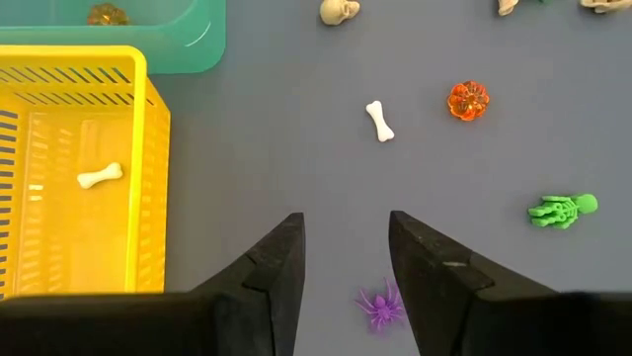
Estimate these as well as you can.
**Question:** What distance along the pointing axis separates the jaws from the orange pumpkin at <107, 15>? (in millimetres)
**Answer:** About 118 mm.

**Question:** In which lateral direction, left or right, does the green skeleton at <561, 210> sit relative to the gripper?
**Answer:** Right!

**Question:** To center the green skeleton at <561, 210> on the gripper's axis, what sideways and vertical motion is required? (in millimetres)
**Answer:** Move 134 mm right and 27 mm down.

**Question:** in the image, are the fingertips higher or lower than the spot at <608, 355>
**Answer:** The fingertips are higher in the image.

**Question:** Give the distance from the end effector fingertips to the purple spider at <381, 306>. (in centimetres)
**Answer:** 10.4 cm from the fingertips.

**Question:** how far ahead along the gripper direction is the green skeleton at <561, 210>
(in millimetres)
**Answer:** That'd be 71 mm.

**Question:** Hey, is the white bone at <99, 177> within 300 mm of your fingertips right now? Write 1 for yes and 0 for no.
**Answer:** 1

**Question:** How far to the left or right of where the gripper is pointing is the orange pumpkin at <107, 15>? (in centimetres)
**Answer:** Maybe 13.6 cm left.

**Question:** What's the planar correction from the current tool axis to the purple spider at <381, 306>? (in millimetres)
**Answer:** Move 30 mm right and 83 mm down.

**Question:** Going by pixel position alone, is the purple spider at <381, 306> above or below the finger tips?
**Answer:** The purple spider at <381, 306> appears below the finger tips in the frame.

